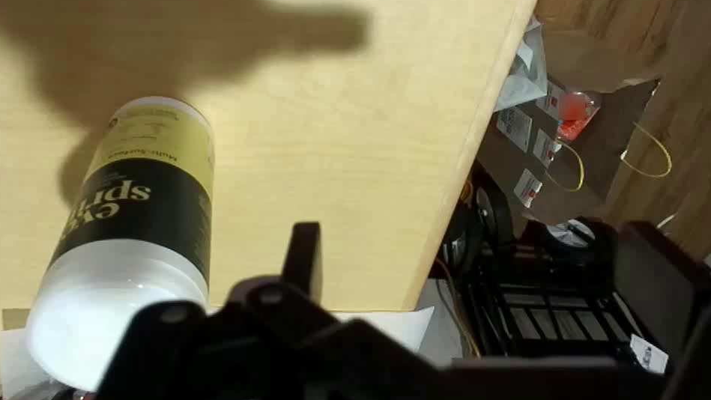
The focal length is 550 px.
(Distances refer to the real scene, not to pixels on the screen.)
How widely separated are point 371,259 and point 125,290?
0.34 metres

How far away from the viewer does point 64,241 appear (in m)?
0.30

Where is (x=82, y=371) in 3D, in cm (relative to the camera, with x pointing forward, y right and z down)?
(28.7, -13.9, 8.8)

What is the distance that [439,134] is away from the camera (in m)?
0.51

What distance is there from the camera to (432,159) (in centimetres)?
52.0

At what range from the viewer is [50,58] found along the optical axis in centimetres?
40.4

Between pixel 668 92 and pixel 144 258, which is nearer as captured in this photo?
pixel 144 258

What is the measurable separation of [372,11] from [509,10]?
11.7cm

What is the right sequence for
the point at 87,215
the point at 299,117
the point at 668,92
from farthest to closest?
1. the point at 668,92
2. the point at 299,117
3. the point at 87,215

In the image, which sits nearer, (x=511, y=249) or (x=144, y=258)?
(x=144, y=258)

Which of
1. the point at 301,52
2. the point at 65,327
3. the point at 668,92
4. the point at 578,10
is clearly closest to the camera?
the point at 65,327

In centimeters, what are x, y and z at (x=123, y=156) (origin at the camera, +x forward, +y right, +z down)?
(35.1, -14.6, -2.7)

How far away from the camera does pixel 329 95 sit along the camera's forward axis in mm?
461

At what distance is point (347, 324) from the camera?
0.10 meters

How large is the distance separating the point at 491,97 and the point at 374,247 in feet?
0.63

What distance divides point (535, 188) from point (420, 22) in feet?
2.47

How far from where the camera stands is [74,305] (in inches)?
10.47

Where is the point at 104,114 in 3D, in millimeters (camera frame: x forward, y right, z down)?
(435, -196, -67)

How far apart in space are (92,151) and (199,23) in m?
0.14

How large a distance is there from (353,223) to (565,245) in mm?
1205

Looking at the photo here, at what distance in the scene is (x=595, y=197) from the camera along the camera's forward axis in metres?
1.15

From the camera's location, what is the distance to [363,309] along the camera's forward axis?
2.021 feet

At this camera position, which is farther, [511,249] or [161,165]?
[511,249]
